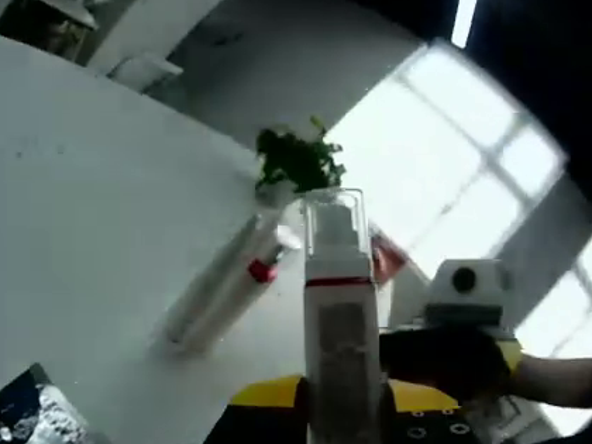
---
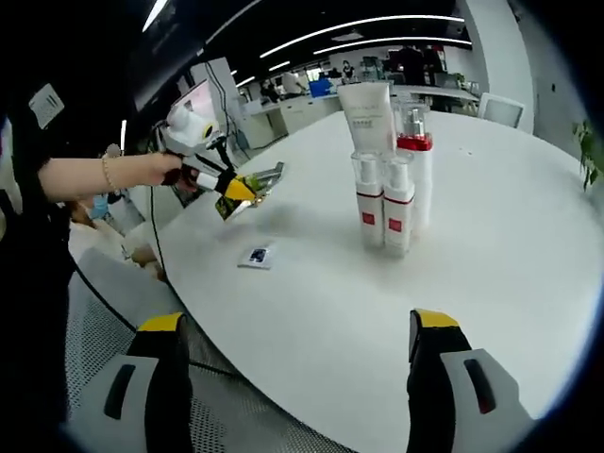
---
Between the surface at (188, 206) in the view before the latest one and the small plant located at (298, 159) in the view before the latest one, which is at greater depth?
the small plant located at (298, 159) in the view before the latest one
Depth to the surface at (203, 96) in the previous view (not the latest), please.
3.0 meters
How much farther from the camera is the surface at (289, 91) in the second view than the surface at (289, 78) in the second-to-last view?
1.2 meters
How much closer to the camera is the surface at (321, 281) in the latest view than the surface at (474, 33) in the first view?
1.8 meters
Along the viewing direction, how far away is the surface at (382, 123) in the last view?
0.2 meters
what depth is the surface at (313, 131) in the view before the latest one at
2.6 meters
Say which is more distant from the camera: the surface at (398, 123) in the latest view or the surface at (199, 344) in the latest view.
the surface at (199, 344) in the latest view
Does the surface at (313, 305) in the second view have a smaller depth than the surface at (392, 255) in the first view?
yes
